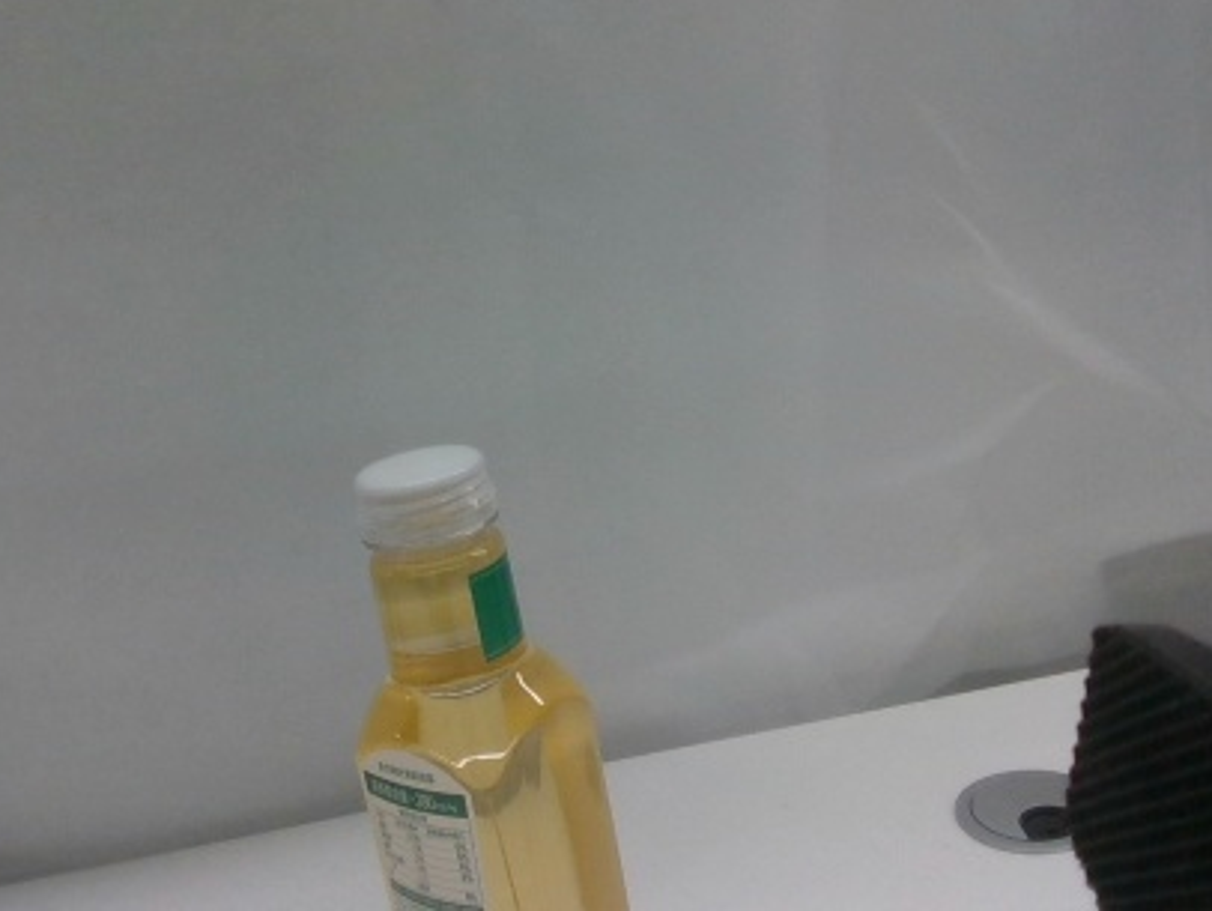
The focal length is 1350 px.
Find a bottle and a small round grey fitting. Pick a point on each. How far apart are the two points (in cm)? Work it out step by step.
Bottle: pixel (482, 760), depth: about 35.9 cm
Small round grey fitting: pixel (1010, 807), depth: about 51.5 cm
Difference across the image: about 21.0 cm
Depth difference = 51.5 - 35.9 = 15.6 cm
Straight-line distance = sqrt(difference across the image^2 + depth difference^2) = sqrt(21.0^2 + 15.6^2) = 26.2 cm
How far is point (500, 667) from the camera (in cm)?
36.9
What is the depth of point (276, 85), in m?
0.55
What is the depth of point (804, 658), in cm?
63.7
